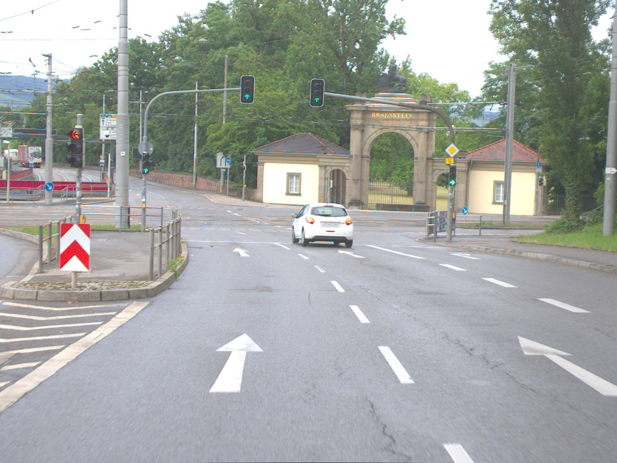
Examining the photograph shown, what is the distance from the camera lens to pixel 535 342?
50.5ft

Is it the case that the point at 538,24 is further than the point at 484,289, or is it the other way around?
the point at 538,24

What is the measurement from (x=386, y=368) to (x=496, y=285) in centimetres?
1370

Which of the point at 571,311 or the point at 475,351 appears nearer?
the point at 475,351

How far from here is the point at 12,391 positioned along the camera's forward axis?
11.1 m

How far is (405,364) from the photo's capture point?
13009 millimetres

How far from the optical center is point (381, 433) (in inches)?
360

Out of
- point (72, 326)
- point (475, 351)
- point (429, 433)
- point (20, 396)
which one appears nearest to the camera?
point (429, 433)

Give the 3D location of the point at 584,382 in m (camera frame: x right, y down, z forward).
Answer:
(2.50, 1.36, 11.97)

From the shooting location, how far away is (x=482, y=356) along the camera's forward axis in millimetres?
14048

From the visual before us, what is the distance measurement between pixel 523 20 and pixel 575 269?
2534cm

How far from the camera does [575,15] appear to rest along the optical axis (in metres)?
55.6

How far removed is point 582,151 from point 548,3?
645 cm

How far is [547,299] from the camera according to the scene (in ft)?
74.0

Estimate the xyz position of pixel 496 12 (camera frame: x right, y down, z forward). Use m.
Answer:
(8.38, -9.65, 58.80)

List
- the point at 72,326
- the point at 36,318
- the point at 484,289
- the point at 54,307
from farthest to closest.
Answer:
1. the point at 484,289
2. the point at 54,307
3. the point at 36,318
4. the point at 72,326

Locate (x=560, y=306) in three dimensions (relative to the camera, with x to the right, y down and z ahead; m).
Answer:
(3.92, 1.16, 20.55)

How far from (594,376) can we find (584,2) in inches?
1803

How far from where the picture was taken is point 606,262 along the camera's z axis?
33.1 meters

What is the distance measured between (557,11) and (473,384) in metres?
46.5

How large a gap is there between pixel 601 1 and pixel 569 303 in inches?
1411

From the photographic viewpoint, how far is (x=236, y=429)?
917 centimetres

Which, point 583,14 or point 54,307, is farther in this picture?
point 583,14
